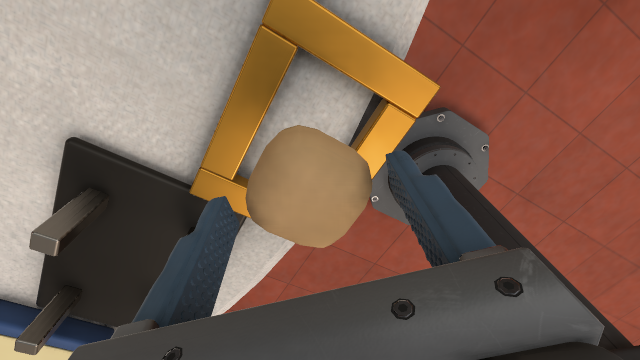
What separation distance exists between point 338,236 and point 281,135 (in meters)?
0.059

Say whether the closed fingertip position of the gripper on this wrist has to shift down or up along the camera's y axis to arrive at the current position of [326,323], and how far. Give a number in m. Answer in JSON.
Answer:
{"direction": "down", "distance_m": 0.024}

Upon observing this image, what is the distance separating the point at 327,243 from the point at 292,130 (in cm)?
6.0

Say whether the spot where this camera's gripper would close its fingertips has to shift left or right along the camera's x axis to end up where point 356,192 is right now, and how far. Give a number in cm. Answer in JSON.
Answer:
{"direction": "right", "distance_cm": 2.3}

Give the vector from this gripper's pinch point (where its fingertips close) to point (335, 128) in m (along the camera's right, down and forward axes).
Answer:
(0.018, -0.045, 0.066)

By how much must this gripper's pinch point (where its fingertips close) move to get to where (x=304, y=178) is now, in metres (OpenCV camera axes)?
(-0.001, -0.006, -0.025)

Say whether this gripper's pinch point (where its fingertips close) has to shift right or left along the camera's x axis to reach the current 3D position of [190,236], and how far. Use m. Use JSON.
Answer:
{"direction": "left", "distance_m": 0.050}

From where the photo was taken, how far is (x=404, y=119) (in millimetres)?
204

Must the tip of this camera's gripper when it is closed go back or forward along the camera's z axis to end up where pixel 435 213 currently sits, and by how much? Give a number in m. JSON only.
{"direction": "back", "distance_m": 0.056}

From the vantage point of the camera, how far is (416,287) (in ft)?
0.203

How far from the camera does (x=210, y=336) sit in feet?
0.213

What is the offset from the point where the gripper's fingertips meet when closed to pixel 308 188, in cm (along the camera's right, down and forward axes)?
(0.1, -0.2, -2.4)

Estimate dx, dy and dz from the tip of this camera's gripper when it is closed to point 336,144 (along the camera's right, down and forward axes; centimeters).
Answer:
(1.4, -2.3, -1.3)

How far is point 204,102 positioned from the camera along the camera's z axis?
207 millimetres

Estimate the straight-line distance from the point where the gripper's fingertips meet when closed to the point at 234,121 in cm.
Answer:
8.2

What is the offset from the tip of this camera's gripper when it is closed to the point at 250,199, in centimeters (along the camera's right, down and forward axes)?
(-2.8, 0.4, -1.2)

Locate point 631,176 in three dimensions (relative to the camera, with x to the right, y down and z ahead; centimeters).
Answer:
(126.7, -1.4, 118.6)

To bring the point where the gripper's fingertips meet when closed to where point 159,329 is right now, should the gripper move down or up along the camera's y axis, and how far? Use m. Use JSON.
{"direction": "down", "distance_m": 0.031}

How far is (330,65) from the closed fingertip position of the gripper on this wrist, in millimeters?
85

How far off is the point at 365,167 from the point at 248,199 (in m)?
0.060
